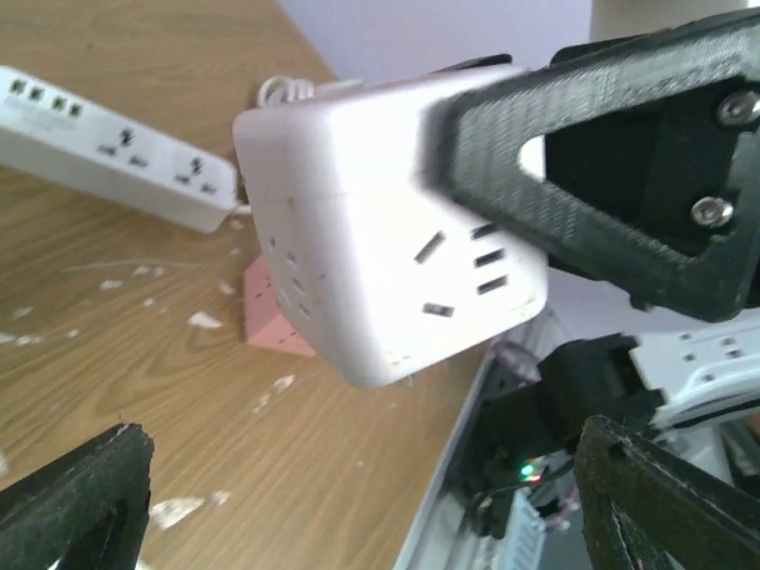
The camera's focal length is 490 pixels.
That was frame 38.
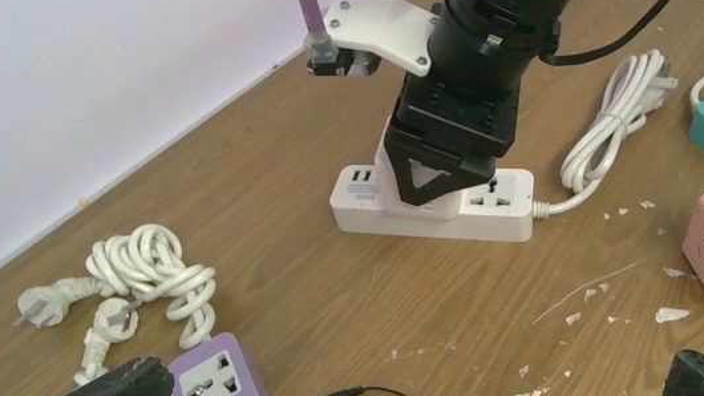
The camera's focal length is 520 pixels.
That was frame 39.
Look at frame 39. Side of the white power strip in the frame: right.
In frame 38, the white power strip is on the left.
